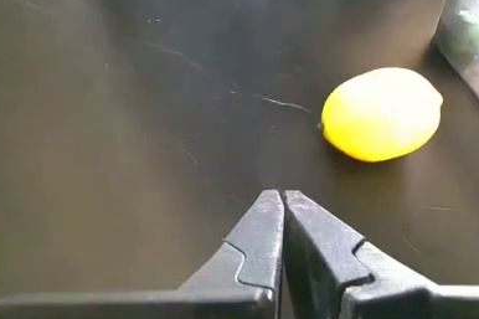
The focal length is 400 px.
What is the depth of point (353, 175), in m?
0.245
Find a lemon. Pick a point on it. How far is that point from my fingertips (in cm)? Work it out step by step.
Where the fingertips would meet: pixel (287, 208), depth ≈ 10.9 cm
Lemon: pixel (381, 112), depth ≈ 22.1 cm
Ahead = object depth - fingertip depth = 22.1 - 10.9 = 11.2 cm
Right of the fingertips ≈ 6.2 cm
Down from the fingertips ≈ -3.3 cm
Distance = √(ahead² + right² + down²) = √(11.2² + 6.2² + (-3.3)²) = 13.2 cm
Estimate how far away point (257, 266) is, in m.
0.065
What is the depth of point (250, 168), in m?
0.246
